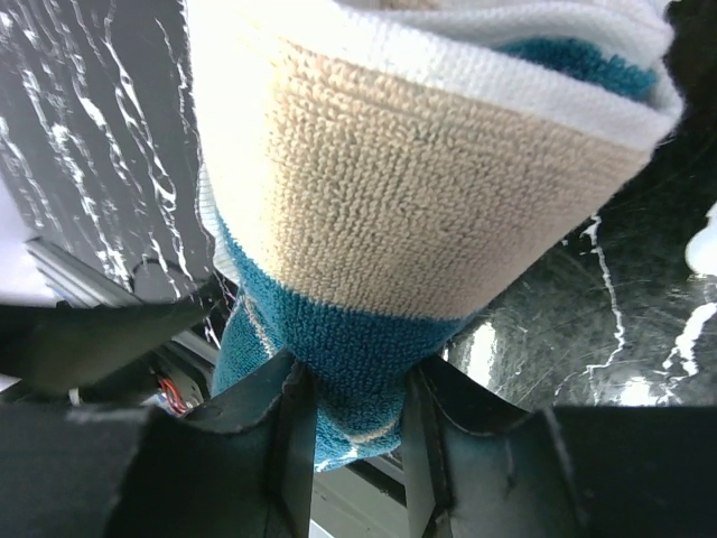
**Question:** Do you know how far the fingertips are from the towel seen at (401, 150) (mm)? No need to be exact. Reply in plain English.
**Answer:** Approximately 94 mm.

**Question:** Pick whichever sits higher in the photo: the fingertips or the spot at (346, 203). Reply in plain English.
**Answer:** In the photo, the spot at (346, 203) appears higher than the fingertips.

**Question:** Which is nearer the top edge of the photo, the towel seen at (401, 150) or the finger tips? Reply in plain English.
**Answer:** The towel seen at (401, 150) is closer to the top edge than the finger tips.

